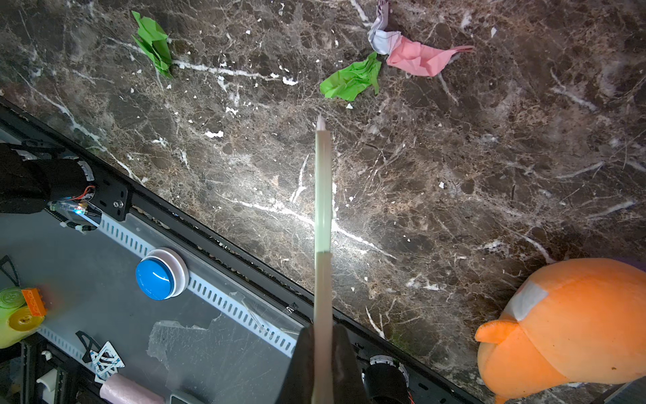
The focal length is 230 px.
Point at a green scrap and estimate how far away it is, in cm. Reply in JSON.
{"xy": [353, 79], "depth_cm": 27.2}
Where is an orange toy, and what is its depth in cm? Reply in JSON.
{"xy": [568, 331], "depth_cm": 21.1}
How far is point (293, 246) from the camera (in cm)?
35.3
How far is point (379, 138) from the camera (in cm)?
29.1
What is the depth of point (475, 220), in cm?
28.7
